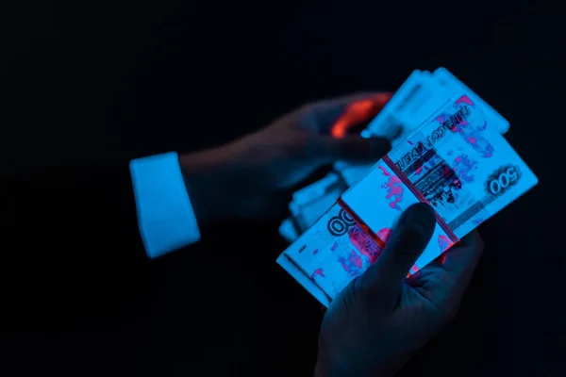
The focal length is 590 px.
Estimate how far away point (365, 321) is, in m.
0.331
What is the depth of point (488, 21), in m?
0.404
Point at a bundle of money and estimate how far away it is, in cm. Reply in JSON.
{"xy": [404, 179], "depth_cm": 33.5}
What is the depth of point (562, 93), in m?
0.394
